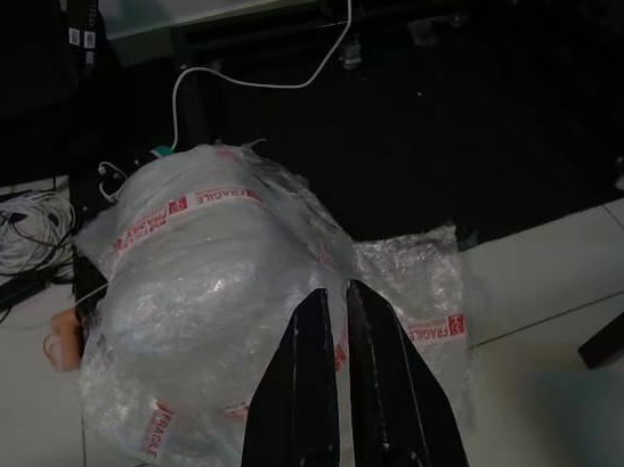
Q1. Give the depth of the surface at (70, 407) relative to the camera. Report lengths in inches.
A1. 31.3

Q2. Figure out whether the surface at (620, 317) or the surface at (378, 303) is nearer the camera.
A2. surface at (378, 303)

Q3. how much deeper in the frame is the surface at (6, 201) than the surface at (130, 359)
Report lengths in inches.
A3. 18.1

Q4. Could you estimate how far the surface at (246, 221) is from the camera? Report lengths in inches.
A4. 23.9

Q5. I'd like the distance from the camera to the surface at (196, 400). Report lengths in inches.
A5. 23.6

